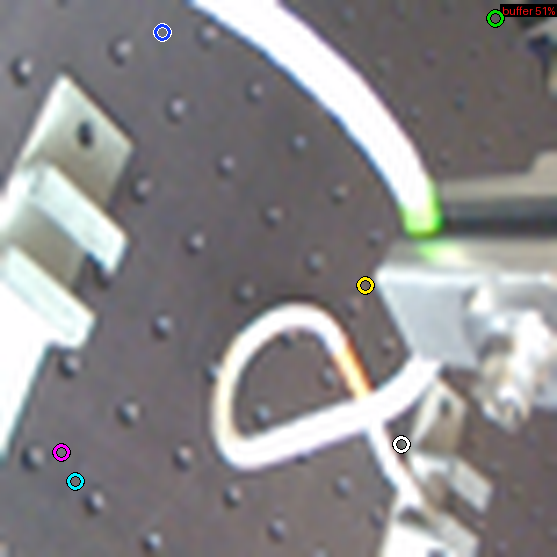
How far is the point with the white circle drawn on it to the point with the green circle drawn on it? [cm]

17.4 cm.

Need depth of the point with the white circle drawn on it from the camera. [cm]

32.9 cm.

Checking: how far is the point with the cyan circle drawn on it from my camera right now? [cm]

23.3 cm.

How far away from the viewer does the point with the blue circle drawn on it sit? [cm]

25.2 cm.

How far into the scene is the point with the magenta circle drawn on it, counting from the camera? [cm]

23.0 cm.

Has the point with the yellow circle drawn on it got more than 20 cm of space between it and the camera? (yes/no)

Yes.

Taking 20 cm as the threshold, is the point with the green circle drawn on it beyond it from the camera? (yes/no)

Yes.

